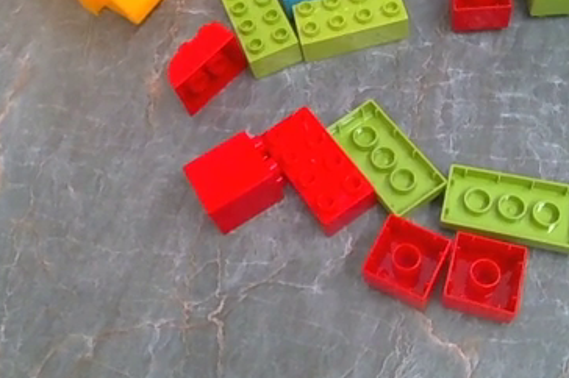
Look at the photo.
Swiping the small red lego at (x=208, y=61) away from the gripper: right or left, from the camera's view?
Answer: left
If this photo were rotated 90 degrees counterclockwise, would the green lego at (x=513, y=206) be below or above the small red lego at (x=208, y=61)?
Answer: above
